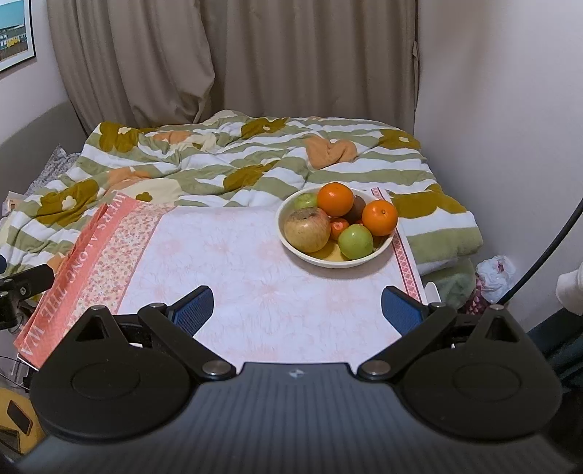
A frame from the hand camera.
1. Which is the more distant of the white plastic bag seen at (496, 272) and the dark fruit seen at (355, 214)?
the white plastic bag
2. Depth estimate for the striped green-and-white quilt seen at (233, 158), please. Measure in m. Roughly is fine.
1.08 m
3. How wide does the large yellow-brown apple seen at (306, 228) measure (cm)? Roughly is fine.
7 cm
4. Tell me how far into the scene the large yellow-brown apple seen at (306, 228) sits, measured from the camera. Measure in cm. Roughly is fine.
40 cm
